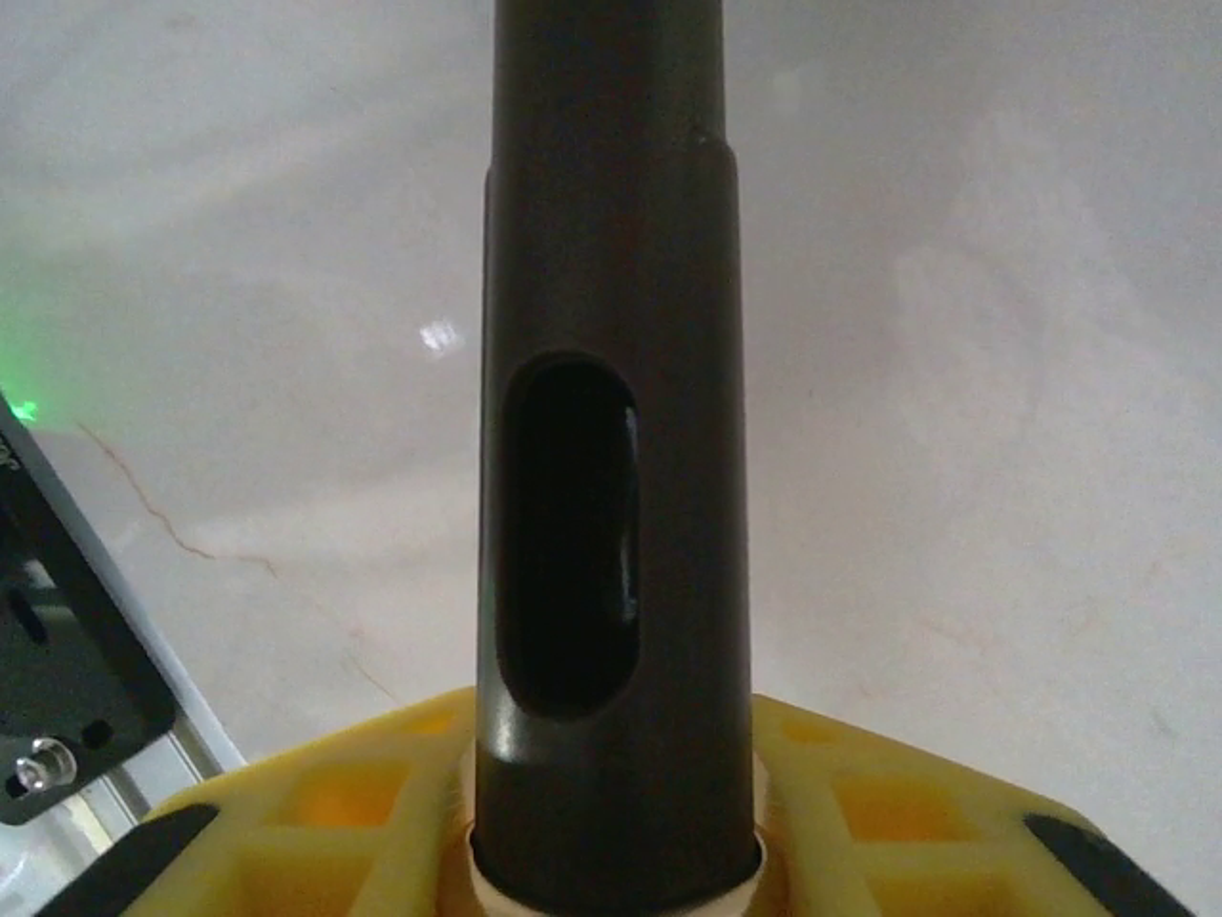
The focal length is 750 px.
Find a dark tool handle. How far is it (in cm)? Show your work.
Location: (613, 784)
Opposite edges: (484, 456), (741, 456)
Size in pixels = 741 - 484 = 257 px
True size ≈ 2.0 cm
Depth = focal length * true size / size in pixels = 750 * 2.0 / 257 = 5.8 cm
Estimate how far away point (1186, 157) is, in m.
0.118
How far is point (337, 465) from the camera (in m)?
0.167
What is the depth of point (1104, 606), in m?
0.134
